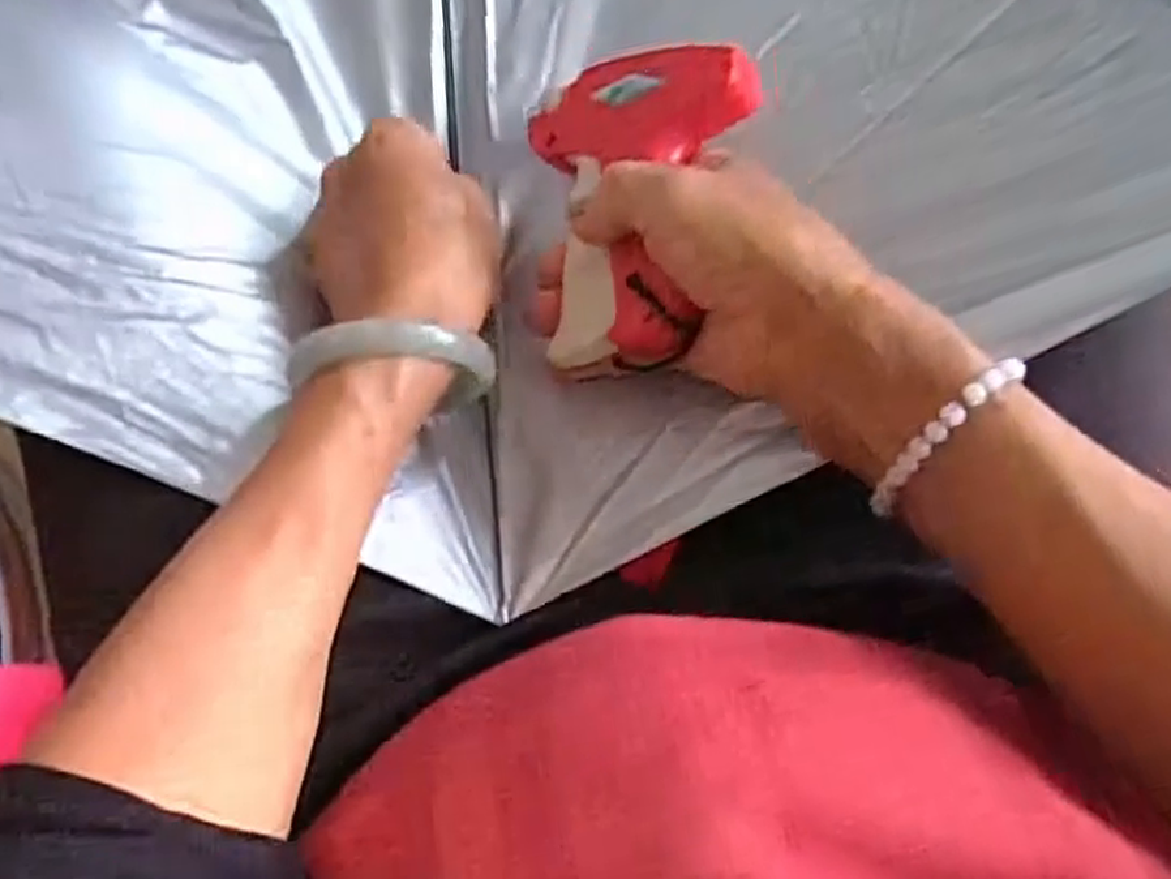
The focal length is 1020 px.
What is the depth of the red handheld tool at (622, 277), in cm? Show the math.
Opposite edges: (645, 49), (645, 371)
True size across the view ≈ 12.0 cm
Size in the image = 371 − 49 = 322 px
Depth = focal length × true size ÷ size in the image = 1020 × 12.0 ÷ 322 = 38.0 cm
